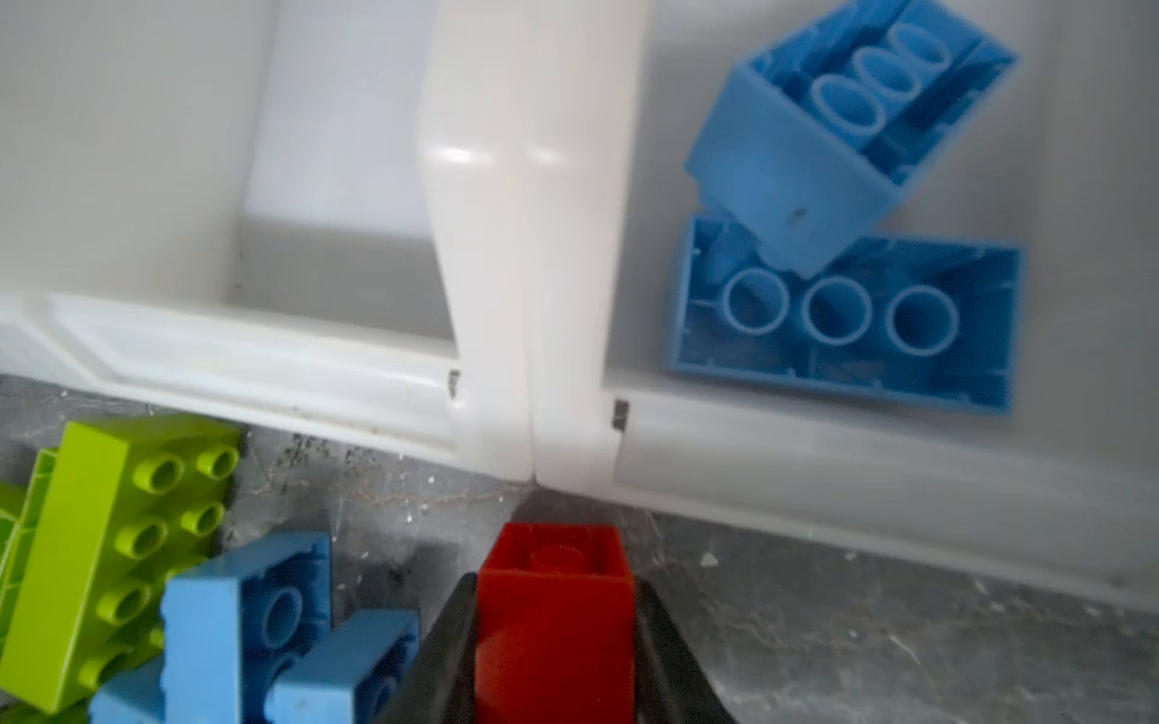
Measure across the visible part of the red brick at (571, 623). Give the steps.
True size ≈ 2.9 cm
Edges: (478, 623), (634, 624)
Size in the image = √((634 − 478)² + (624 − 623)²) = 156 px
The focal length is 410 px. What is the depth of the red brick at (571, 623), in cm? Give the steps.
Depth = focal length × true size / size in the image = 410 × 2.9 / 156 = 7.6 cm
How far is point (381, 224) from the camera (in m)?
0.12
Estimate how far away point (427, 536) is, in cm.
11.9
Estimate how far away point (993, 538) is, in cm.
6.8
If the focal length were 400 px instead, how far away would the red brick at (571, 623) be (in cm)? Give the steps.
Depth = focal length × true size / size in the image = 400 × 2.9 / 156 = 7.4 cm
